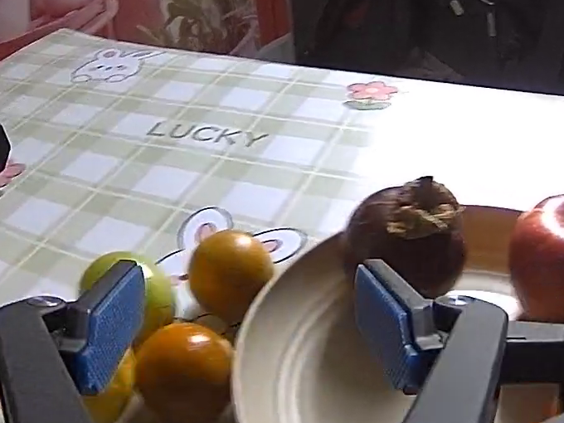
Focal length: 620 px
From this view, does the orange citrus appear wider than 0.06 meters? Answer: nope
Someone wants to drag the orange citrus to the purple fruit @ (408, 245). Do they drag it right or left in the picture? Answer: right
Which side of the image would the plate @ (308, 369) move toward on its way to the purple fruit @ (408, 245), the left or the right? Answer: right
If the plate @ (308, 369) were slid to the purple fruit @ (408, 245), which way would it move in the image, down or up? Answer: up
